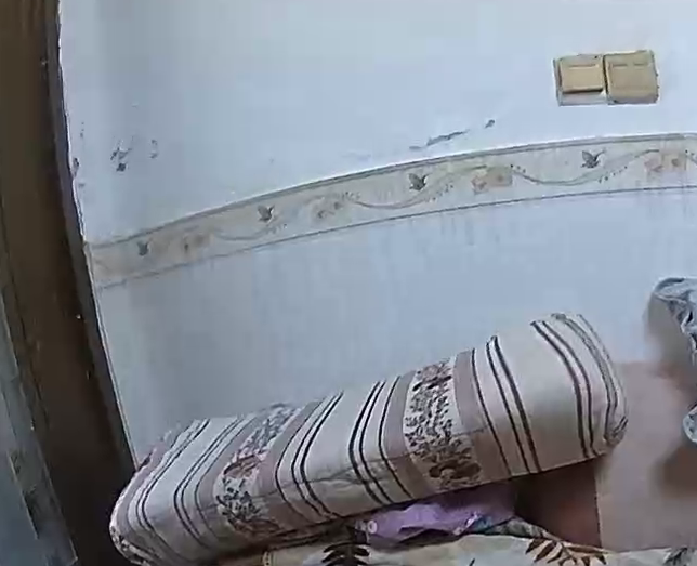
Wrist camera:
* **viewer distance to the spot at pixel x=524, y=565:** 30.9 in
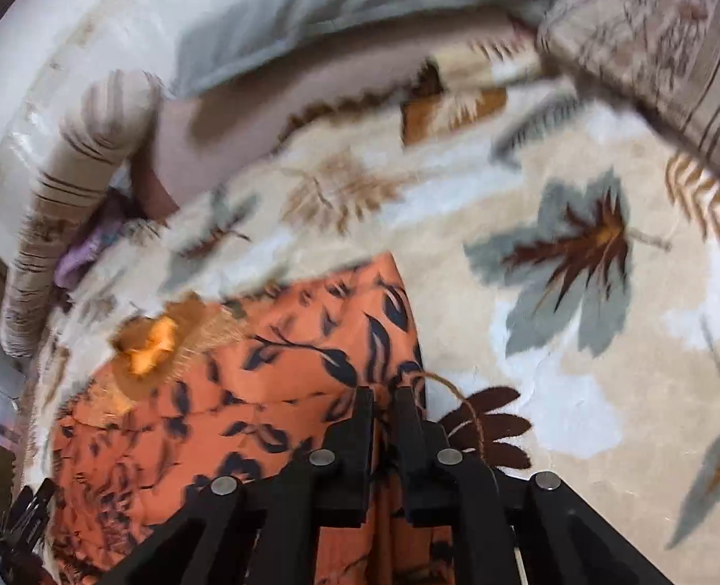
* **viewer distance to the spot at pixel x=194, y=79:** 12.1 in
